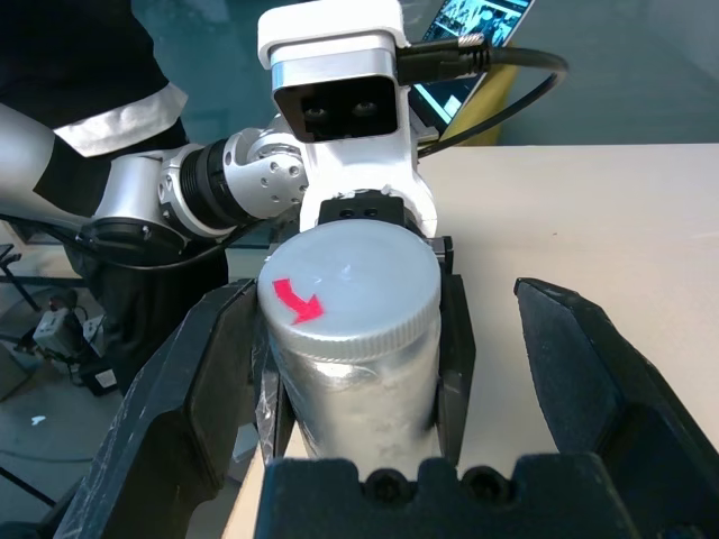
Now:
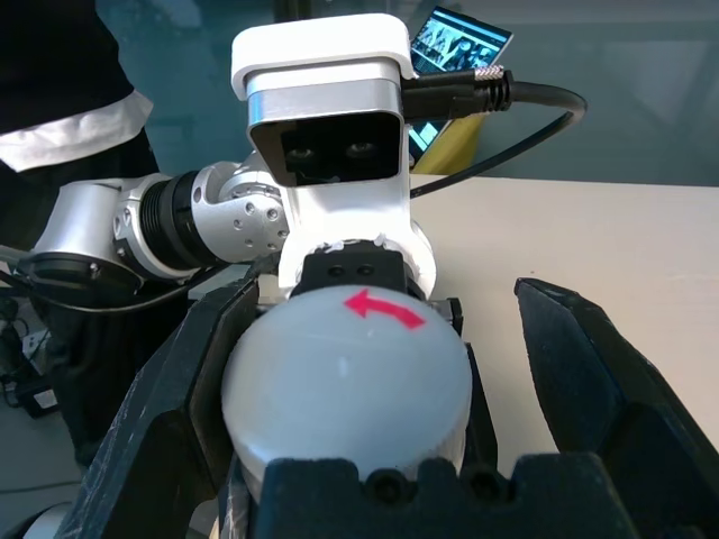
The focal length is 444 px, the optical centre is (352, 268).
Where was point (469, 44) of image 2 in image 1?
[490, 12]
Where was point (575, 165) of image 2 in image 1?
[613, 133]
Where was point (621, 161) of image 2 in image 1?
[663, 125]
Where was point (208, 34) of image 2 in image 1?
[236, 26]
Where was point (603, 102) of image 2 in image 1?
[641, 64]
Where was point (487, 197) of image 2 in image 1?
[509, 164]
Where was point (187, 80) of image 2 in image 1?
[219, 72]
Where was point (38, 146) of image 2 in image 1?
[85, 139]
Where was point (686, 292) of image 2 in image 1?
[713, 245]
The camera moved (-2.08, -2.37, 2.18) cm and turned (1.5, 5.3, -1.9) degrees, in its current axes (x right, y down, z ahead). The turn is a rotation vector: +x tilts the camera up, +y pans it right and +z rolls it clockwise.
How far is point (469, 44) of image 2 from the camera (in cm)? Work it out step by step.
In image 1: (490, 12)
Lens distortion: small
Corrected for the turn = (490, 12) rotated by (-1.5, -5.3, 1.9) degrees = (452, 37)
Parallax in x = 452 - 469 = -17 px
Pixels from centre = 452 - 352 = 100 px
Depth = (focal length × move right - pixels from centre × move ahead) / parallax = (444 × (-2.08) - 100 × 2.18) / (-17) = (-923.52 - 218) / (-17) = -1141.52 / (-17) = 67.1 cm
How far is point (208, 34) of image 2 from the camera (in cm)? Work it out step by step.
In image 1: (236, 26)
Lens distortion: small
Corrected for the turn = (236, 26) rotated by (-1.5, -5.3, 1.9) degrees = (201, 30)
Parallax in x = 201 - 208 = -7 px, too small to triangulate
Depth ≈ 119.3 cm
